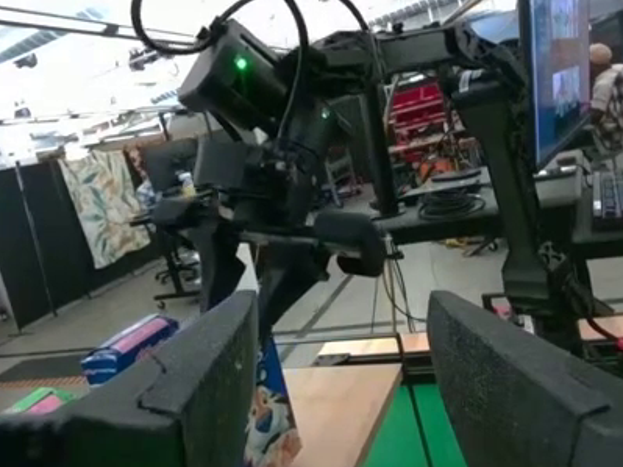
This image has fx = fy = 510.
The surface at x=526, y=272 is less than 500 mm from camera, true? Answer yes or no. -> no
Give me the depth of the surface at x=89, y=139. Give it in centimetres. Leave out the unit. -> 540.8
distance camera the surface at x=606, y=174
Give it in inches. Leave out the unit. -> 52.0
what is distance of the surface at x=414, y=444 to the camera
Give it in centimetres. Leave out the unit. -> 61.3
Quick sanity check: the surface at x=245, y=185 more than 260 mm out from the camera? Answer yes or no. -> yes
